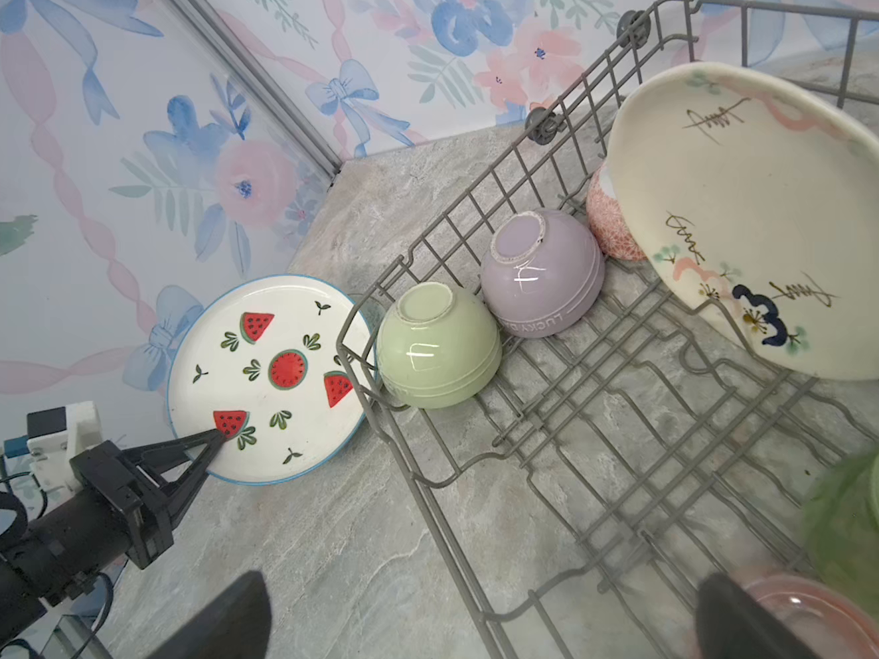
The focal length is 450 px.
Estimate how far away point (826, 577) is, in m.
0.229
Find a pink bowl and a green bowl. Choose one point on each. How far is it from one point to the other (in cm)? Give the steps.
Pink bowl: pixel (607, 224), depth ≈ 38.5 cm
Green bowl: pixel (439, 332), depth ≈ 36.0 cm
Offset in the image plane ≈ 16.8 cm
Depth offset = 38.5 - 36.0 = 2.5 cm
Total distance = √(offset in the image plane² + depth offset²) = √(16.8² + 2.5²) = 17.0 cm
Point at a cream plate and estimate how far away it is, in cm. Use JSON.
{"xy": [780, 219], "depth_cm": 23.9}
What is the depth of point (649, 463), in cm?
31.9
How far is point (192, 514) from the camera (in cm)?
53.4
